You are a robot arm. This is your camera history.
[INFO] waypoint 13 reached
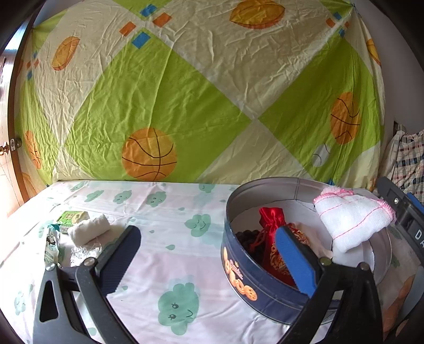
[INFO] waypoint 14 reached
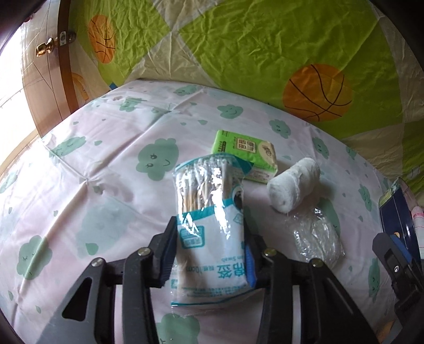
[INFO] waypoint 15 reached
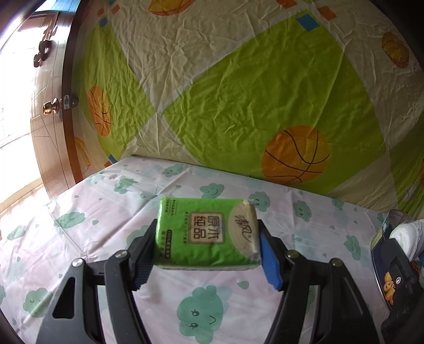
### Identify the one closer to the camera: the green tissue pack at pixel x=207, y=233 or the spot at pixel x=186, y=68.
the green tissue pack at pixel x=207, y=233

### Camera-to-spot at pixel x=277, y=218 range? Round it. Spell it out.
ten inches

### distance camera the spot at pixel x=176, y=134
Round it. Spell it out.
fourteen inches

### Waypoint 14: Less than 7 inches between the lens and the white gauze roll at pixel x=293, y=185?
yep

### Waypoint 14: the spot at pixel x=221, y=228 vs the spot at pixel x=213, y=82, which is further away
the spot at pixel x=213, y=82

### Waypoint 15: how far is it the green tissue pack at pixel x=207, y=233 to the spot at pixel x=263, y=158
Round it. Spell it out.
ten inches

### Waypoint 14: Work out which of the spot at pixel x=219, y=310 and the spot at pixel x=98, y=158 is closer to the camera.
the spot at pixel x=219, y=310

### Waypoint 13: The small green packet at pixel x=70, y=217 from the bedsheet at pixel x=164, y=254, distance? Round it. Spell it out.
eight inches

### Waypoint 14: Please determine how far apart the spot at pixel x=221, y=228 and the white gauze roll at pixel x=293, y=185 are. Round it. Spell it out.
three inches

